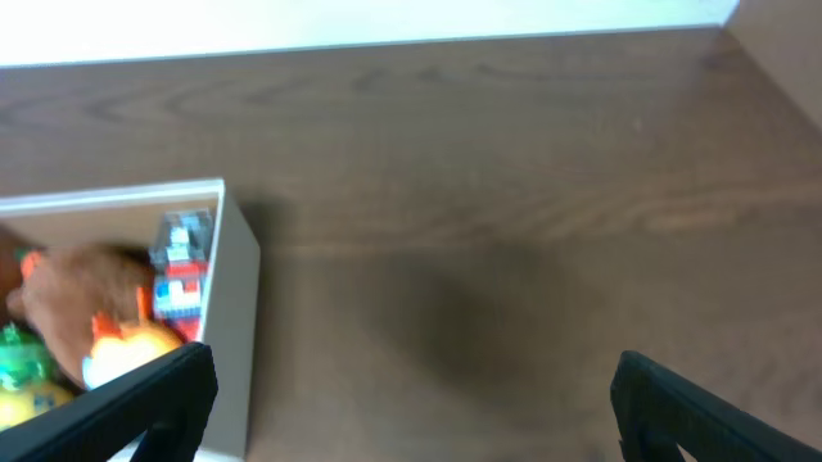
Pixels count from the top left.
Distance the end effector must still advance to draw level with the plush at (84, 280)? 0.172 m from the fingertips.
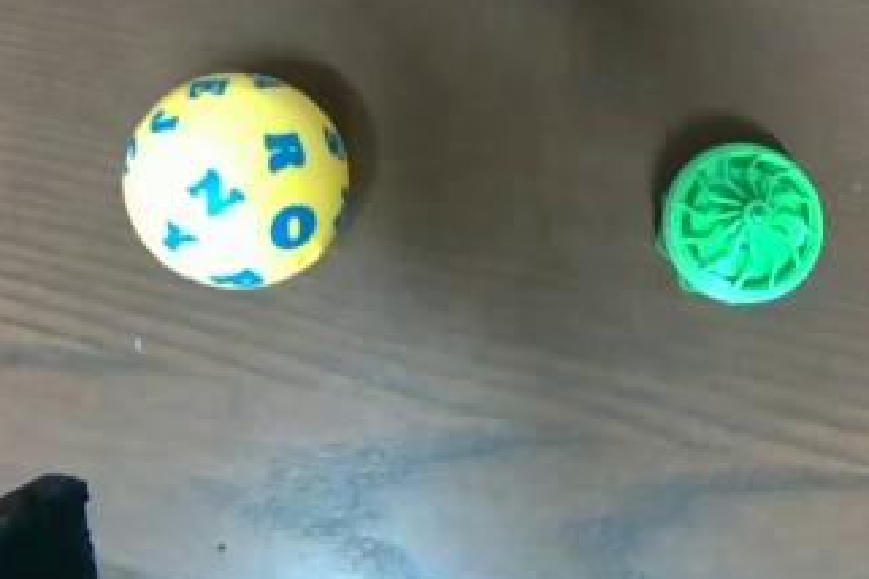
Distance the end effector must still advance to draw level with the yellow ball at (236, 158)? 0.152 m from the fingertips.
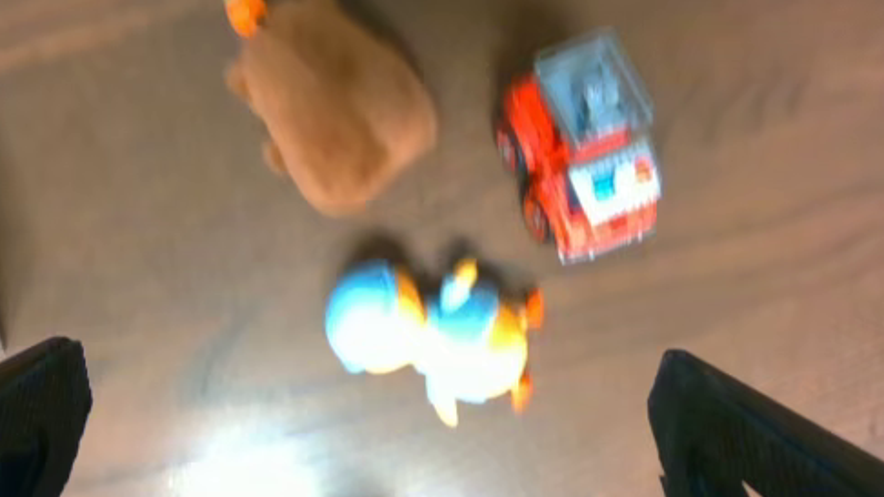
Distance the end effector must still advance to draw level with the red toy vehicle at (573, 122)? 0.186 m from the fingertips.
